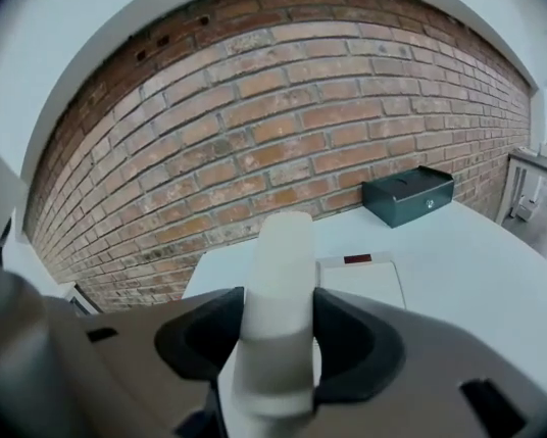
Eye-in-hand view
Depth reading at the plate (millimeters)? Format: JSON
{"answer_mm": null}
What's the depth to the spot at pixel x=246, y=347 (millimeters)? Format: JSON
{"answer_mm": 78}
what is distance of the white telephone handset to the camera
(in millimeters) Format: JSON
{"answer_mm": 107}
